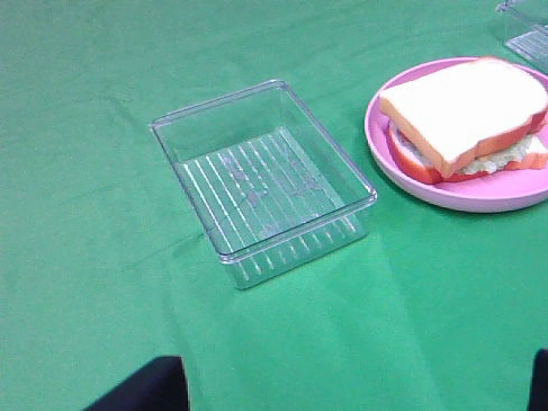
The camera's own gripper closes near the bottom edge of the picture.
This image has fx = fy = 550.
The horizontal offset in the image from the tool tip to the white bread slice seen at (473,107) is 11 cm right.
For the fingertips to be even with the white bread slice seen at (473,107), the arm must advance 41 cm.
